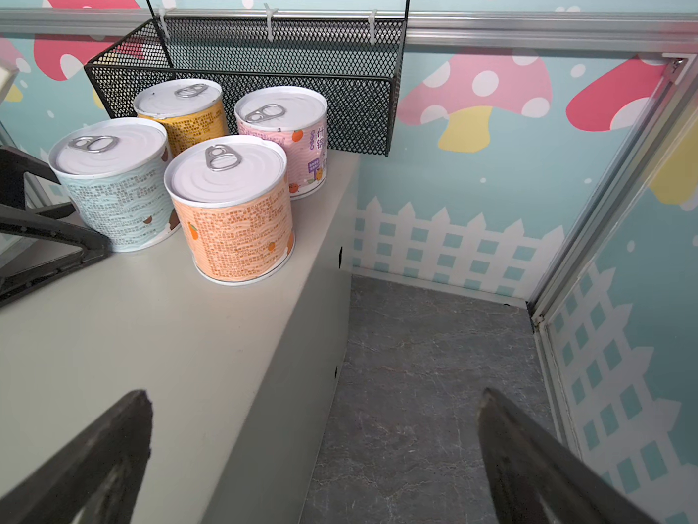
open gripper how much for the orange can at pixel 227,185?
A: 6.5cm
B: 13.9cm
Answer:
A
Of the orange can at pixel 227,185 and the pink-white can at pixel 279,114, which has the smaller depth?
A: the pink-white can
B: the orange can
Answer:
B
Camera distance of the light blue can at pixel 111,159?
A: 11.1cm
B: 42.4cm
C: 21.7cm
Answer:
C
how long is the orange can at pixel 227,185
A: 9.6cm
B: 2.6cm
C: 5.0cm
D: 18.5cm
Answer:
A
